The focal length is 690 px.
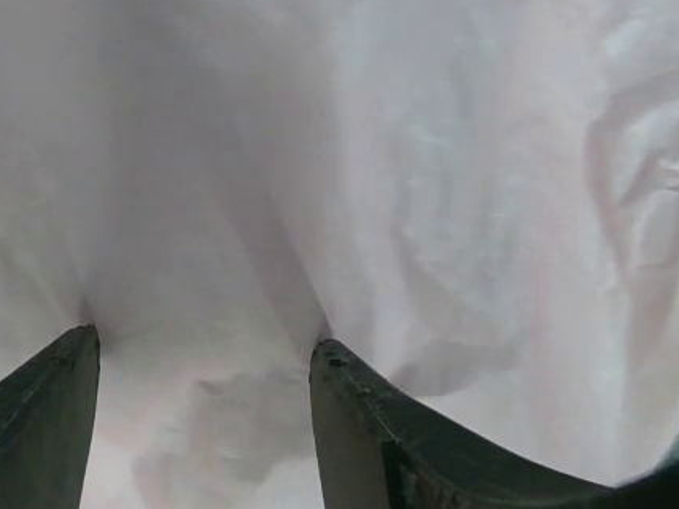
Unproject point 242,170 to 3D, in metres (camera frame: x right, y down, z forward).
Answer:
(-0.020, -0.017, 0.140)

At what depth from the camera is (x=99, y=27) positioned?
0.125 m

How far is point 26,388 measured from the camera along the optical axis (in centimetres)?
9.9

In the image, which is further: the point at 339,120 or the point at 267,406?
the point at 267,406

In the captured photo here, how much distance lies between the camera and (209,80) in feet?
0.438

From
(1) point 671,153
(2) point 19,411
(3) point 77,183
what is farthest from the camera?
(1) point 671,153

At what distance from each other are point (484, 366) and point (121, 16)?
0.112 meters

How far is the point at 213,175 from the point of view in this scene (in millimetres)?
140

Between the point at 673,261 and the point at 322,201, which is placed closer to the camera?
the point at 322,201

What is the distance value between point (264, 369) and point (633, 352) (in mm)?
89

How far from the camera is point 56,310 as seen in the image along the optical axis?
14.3cm

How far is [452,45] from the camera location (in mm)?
141

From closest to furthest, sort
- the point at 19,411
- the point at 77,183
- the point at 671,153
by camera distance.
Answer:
the point at 19,411
the point at 77,183
the point at 671,153

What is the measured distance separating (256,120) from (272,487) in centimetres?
9.5

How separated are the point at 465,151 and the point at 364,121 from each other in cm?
2.2

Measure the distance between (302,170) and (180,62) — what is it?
0.033 m

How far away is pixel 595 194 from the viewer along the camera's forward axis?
0.158 m

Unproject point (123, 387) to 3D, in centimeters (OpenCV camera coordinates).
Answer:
(-5.1, 3.1, 15.5)

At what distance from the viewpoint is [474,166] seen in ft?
0.488

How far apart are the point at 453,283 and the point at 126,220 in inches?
2.84

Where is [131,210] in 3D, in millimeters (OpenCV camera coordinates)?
(-43, -9, 138)

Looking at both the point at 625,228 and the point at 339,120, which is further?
the point at 625,228

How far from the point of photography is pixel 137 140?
134 mm
